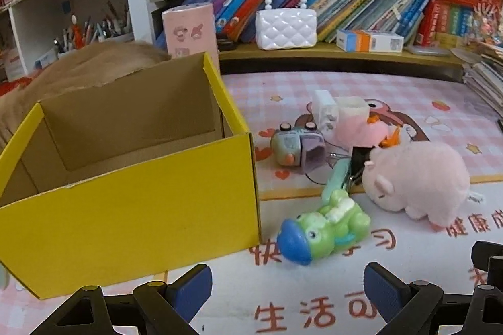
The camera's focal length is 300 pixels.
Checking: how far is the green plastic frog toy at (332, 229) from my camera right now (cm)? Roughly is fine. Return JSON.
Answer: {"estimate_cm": 24}
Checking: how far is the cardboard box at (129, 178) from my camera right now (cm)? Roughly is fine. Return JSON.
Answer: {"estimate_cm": 17}
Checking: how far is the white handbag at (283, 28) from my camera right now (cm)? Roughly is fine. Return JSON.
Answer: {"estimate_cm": 54}
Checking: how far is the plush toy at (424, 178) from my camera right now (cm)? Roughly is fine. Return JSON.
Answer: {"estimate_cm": 25}
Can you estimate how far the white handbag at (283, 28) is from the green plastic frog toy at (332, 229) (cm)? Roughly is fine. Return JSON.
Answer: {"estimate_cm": 47}
